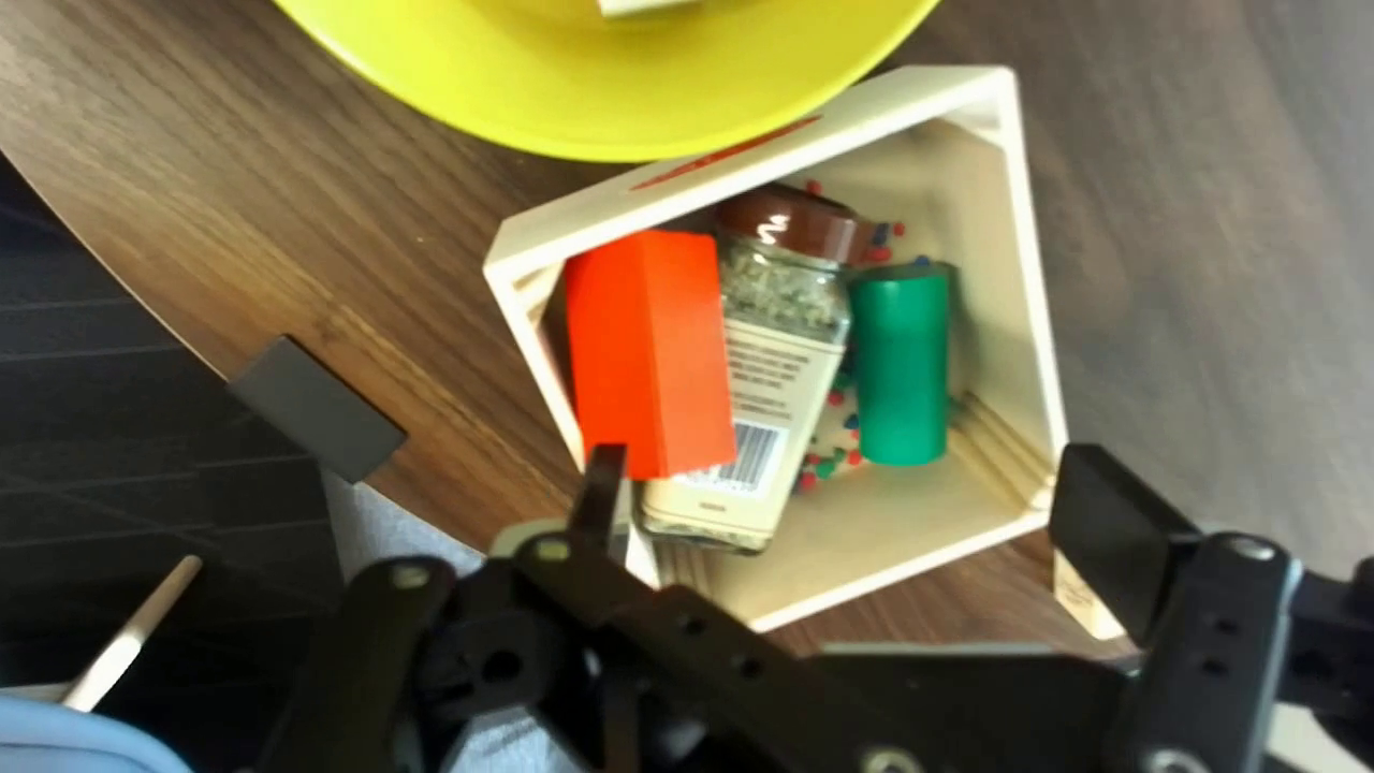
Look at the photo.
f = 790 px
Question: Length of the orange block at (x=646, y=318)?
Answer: I'd say 2.3 inches.

